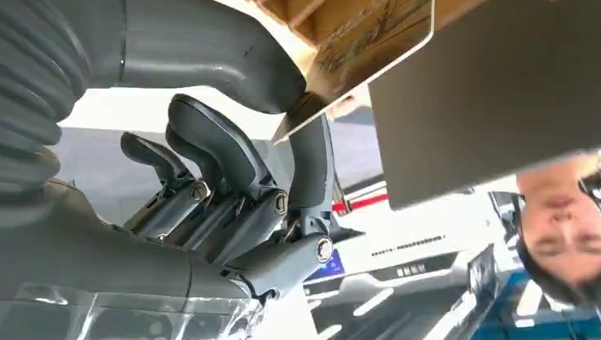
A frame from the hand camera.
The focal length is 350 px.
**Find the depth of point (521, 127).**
Point (521, 127) sits about 232 mm away.

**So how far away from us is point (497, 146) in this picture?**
239 mm, roughly.

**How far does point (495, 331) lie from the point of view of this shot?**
Its depth is about 4007 mm.

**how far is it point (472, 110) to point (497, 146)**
The distance is about 36 mm.

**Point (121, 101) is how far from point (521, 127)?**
Roughly 416 mm in a straight line.

